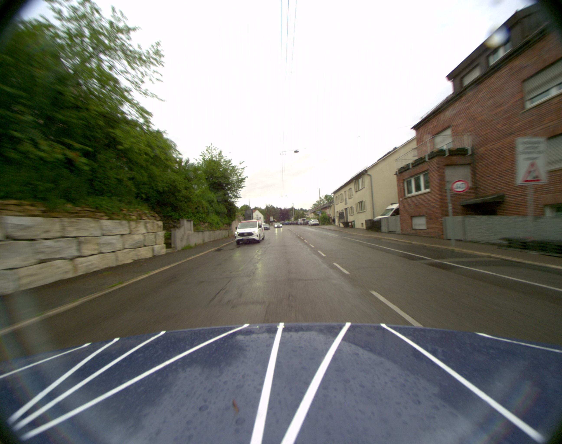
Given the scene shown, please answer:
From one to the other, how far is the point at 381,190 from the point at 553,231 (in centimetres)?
1524

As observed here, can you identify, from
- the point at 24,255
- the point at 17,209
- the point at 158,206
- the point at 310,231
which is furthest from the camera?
the point at 310,231

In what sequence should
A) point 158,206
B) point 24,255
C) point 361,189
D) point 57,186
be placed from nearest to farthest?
1. point 24,255
2. point 57,186
3. point 158,206
4. point 361,189

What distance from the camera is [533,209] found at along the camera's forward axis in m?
8.61

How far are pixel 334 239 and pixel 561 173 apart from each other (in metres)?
10.8

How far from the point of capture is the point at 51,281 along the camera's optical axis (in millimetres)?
5901

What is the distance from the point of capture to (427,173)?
40.0 ft

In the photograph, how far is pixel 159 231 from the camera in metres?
11.4

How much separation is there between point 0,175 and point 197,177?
13154 millimetres

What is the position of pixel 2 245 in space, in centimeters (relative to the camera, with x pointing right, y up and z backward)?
(-727, -54, -513)

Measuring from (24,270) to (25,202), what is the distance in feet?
7.64

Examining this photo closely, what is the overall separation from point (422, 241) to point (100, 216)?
1629 cm

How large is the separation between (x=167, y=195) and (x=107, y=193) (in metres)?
5.80

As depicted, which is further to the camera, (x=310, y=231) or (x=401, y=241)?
(x=310, y=231)

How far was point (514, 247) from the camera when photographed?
7246 millimetres

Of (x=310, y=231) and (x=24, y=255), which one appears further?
(x=310, y=231)

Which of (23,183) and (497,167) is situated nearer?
(23,183)

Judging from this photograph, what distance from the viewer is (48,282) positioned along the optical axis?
5823 millimetres

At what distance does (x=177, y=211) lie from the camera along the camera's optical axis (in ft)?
50.8

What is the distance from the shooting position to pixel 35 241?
227 inches

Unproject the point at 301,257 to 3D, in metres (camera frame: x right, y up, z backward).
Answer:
(0.89, -1.56, -9.15)

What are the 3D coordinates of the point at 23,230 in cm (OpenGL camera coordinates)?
(-719, -18, -549)

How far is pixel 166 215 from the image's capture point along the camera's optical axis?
1614cm
